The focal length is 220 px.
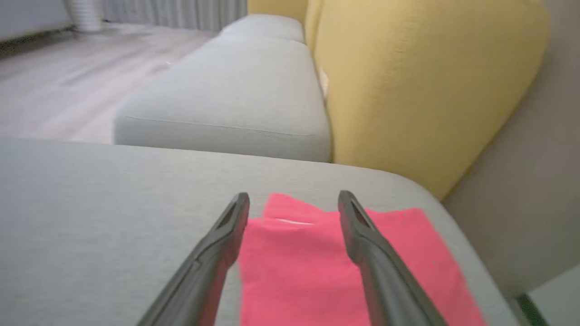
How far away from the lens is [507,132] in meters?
0.451

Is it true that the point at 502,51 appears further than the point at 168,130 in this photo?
No

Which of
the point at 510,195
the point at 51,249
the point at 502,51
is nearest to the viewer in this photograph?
the point at 51,249

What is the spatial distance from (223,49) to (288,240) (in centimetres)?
101.2

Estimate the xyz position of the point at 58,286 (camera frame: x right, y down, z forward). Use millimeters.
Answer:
(-207, 95, 188)

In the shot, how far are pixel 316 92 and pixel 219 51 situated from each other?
0.473 meters

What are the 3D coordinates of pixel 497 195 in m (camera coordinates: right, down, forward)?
(0.448, 0.032, 0.465)

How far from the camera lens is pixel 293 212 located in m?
0.230

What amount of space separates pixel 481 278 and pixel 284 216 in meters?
0.263

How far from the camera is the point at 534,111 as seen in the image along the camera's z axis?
1.328 feet

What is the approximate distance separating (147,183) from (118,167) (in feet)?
0.212

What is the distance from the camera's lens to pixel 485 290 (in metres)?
0.255

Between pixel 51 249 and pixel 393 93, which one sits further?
pixel 393 93

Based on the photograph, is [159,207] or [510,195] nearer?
[159,207]

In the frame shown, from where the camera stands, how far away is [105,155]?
34.3cm

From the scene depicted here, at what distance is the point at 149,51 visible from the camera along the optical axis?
206.4cm

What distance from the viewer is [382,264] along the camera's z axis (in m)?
0.070

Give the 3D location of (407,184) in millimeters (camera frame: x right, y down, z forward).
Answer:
(218, 5, 413)

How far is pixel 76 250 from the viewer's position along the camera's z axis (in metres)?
0.214

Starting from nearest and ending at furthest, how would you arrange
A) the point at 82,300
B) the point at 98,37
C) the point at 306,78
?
the point at 82,300 → the point at 306,78 → the point at 98,37

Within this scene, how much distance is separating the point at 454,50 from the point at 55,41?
10.969ft

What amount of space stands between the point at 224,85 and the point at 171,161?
37.6cm

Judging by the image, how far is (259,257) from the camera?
0.201m
